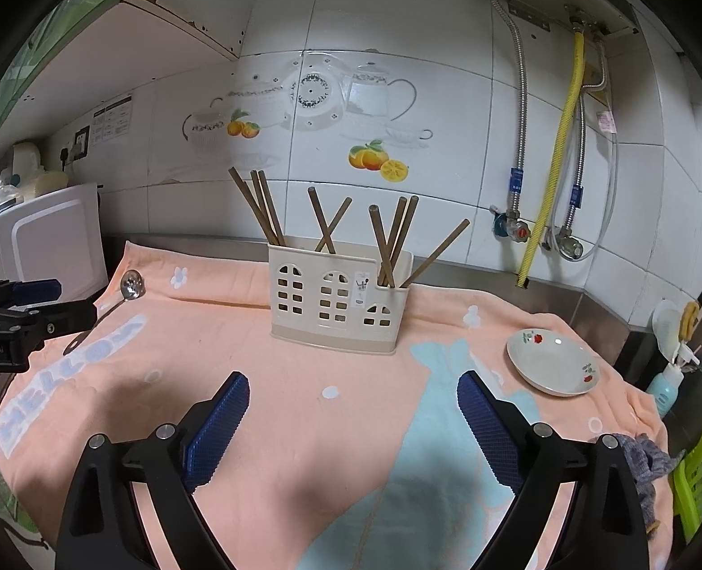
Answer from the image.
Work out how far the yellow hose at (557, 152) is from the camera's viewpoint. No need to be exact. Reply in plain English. The depth is 33 centimetres.
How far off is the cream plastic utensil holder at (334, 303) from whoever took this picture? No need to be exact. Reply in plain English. Its depth is about 37 centimetres.
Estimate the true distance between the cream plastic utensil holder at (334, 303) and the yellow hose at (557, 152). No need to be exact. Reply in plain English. I get 45 centimetres.
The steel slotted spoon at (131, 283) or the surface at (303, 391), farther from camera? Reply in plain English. Probably the steel slotted spoon at (131, 283).
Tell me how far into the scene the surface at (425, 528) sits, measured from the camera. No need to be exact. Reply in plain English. I'd say 16 centimetres.
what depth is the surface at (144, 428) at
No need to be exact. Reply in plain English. The depth is 20 centimetres.
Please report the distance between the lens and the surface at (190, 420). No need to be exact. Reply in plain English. 7 centimetres.
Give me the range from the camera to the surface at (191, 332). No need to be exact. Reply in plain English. It's 38 centimetres away.
